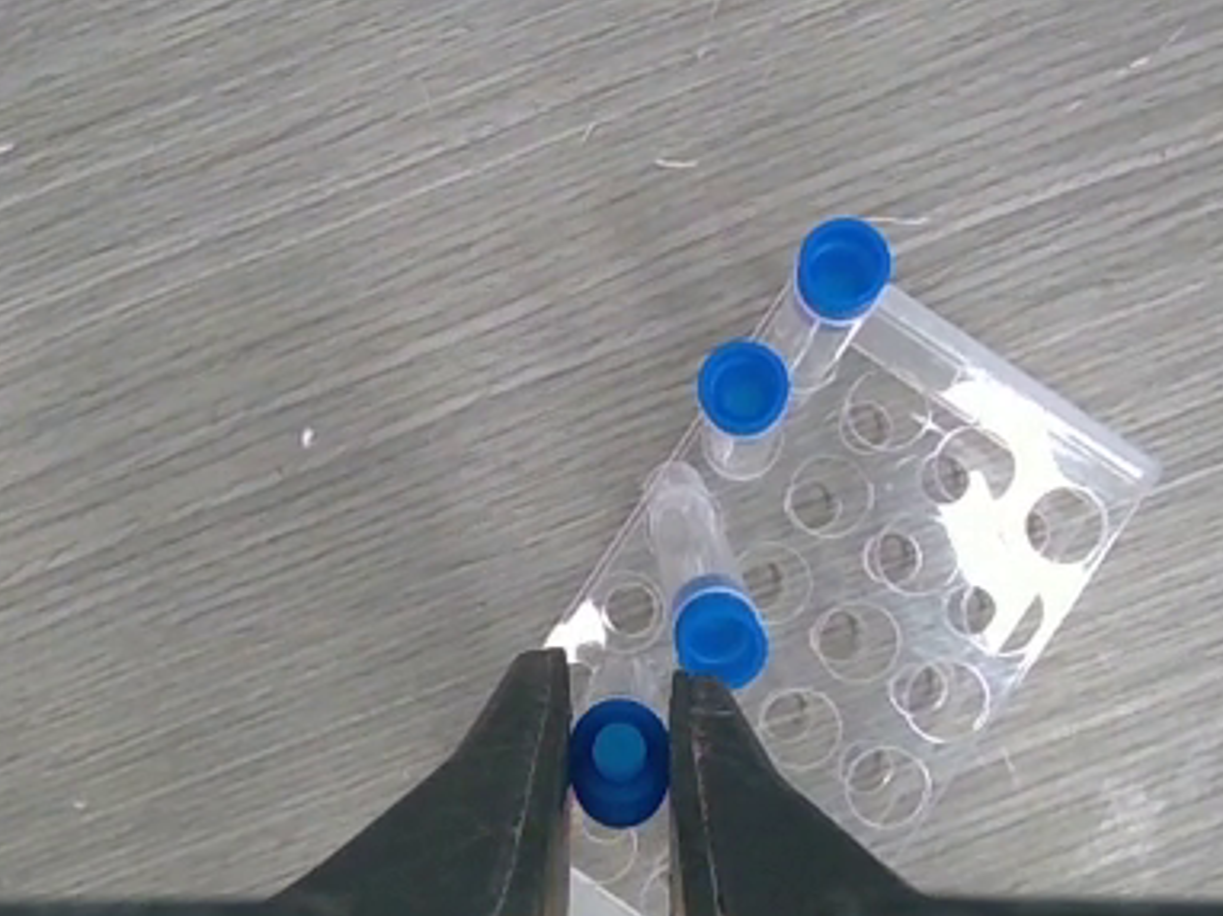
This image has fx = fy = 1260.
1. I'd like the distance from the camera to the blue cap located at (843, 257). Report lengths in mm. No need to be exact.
about 171 mm
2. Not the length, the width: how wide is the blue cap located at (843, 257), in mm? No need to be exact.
about 13 mm
